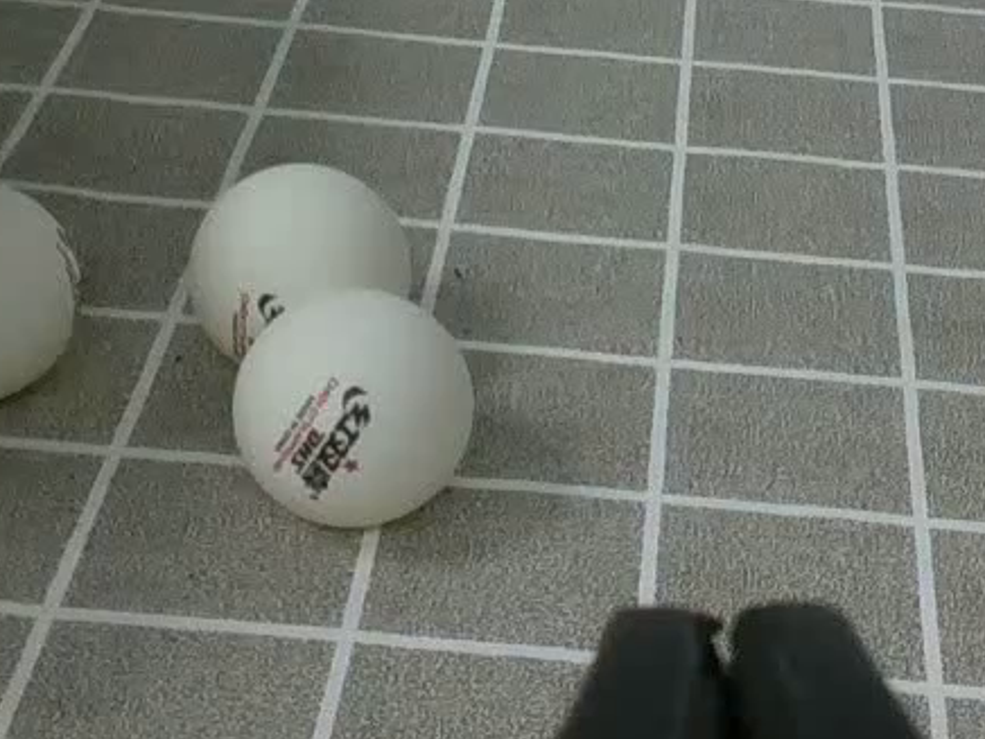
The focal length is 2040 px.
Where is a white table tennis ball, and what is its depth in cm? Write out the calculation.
Pixel: (351, 380)
Opposite edges: (238, 447), (468, 370)
Span in pixels = √((468 - 238)² + (447 - 370)²) = 243 px
True span ≈ 4.0 cm
Depth = focal length · true span / span in pixels = 2040 · 4.0 / 243 = 33.6 cm
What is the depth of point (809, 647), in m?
0.109
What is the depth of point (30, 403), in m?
0.371
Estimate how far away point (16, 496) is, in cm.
35.1
